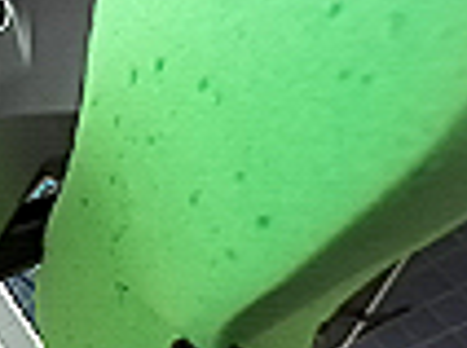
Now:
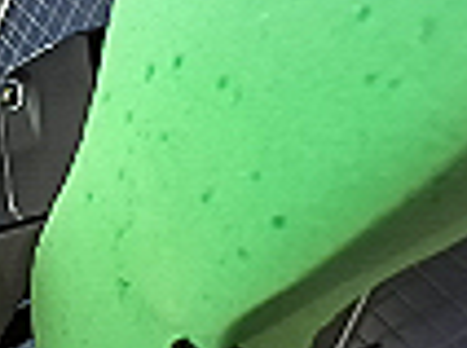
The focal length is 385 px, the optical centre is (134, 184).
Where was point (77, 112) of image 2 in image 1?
[76, 32]
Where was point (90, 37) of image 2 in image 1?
out of view
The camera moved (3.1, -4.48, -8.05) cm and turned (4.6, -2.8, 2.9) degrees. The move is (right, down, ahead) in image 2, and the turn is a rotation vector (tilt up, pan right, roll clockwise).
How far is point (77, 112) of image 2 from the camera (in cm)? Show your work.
Same point in image 1: (76, 32)
Lens distortion: small
With the camera's turn undone = (76, 32) rotated by (-4.6, 2.8, -2.9) degrees = (90, 70)
Disparity in y = 70 - 112 = -42 px
Pixels from centre = 70 - 184 = -114 px
Depth = (focal length * move down - pixels from centre * move ahead) / disparity = (385 * (-4.48) - (-114) * (-8.05)) / (-42) = (-1724.8 - 917.7) / (-42) = -2642.5 / (-42) = 62.9 cm
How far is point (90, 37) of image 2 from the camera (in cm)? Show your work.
Same point in image 1: out of view, so can't triangulate
Depth ≈ 62.2 cm
